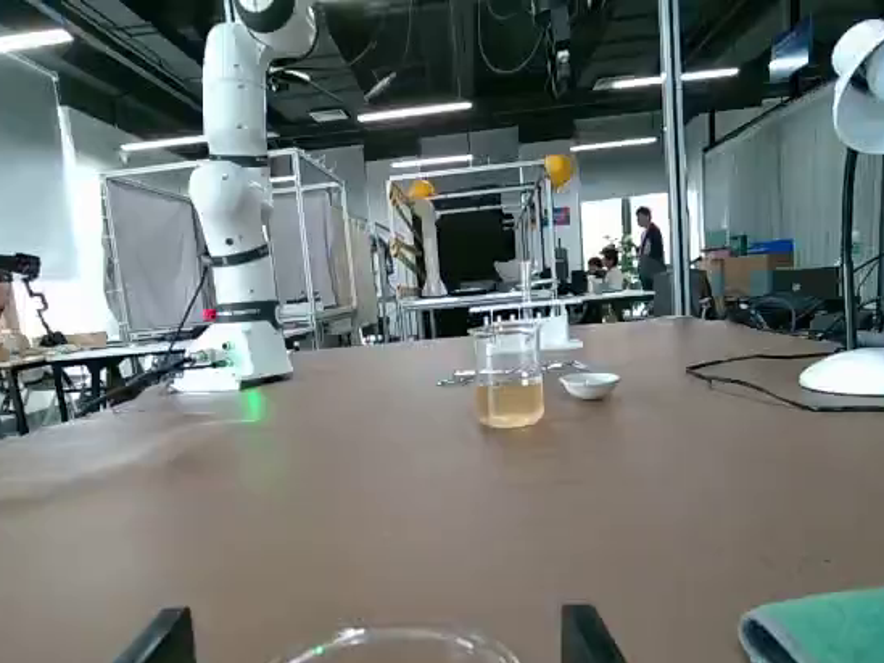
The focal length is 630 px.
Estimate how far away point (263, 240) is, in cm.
113.1
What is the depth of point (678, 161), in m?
1.628
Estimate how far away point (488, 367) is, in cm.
63.7
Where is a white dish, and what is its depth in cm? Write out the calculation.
Position in the image: (582, 385)
Edge pixels: (564, 386), (614, 386)
Size in pixels = 614 - 564 = 50 px
True size ≈ 5.6 cm
Depth = focal length × true size / size in pixels = 630 × 5.6 / 50 = 70.6 cm
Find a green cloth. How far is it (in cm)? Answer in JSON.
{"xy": [846, 652], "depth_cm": 21.4}
